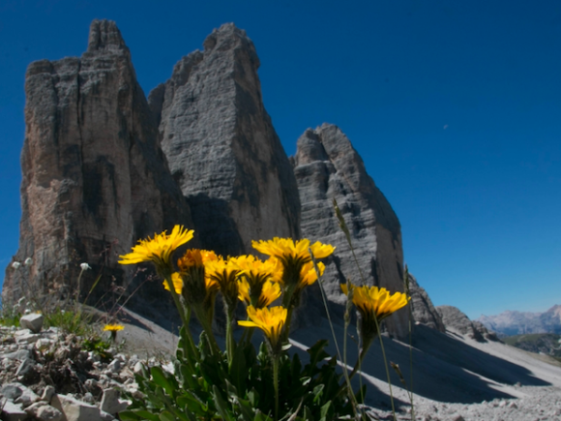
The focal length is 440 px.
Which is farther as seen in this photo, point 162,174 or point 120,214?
point 162,174

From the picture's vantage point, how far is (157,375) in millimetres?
2246

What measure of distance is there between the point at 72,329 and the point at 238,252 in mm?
15853

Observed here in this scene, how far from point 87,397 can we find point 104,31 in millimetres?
18801

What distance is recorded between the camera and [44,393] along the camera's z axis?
3.00 metres

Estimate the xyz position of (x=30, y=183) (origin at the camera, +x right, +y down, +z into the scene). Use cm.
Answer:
(-870, -94, 1492)

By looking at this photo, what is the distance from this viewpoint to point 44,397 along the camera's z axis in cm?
296

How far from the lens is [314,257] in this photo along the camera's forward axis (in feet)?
6.39

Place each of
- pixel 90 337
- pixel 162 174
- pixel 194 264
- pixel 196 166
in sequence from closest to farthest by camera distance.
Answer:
pixel 194 264, pixel 90 337, pixel 162 174, pixel 196 166

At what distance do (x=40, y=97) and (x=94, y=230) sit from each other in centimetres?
547

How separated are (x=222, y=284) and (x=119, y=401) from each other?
183 centimetres

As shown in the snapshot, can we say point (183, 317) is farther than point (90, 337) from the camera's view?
No

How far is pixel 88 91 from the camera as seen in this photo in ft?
51.2

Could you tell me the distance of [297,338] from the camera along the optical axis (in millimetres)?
21759

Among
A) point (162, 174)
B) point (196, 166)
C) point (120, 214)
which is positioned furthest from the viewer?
point (196, 166)

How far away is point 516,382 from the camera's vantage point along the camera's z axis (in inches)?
1178

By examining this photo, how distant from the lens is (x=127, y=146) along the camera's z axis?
1643cm

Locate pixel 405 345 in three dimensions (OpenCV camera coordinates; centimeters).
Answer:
(876, 943, 3105)

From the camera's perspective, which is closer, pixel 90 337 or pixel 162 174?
pixel 90 337

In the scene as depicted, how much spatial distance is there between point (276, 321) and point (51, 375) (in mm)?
2488

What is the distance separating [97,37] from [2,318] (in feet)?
55.1

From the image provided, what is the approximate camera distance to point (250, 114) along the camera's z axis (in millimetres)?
24911

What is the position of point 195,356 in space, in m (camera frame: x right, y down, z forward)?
(-0.42, 0.73, 2.17)
